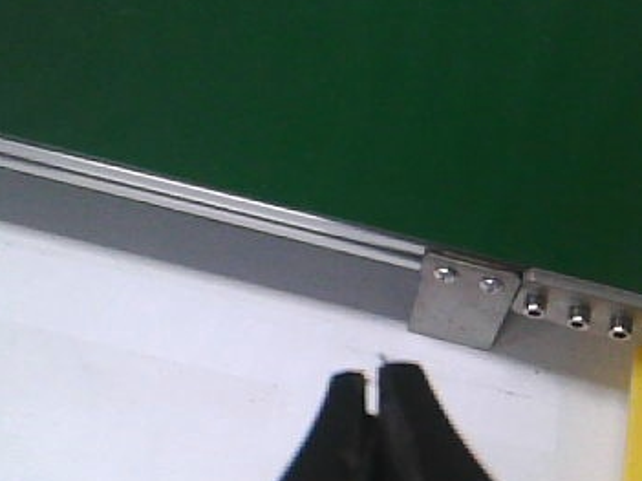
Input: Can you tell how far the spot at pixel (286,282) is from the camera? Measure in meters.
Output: The camera is 0.365 meters from the spot at pixel (286,282).
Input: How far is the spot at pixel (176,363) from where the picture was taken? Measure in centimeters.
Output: Roughly 34.9 centimeters from the viewpoint.
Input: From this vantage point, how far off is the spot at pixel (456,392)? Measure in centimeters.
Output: I'd say 34.5 centimeters.
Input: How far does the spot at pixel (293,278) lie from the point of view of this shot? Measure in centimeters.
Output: About 36.5 centimeters from the camera.
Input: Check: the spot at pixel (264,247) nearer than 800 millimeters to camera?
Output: yes
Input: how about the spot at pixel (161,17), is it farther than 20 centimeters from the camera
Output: yes
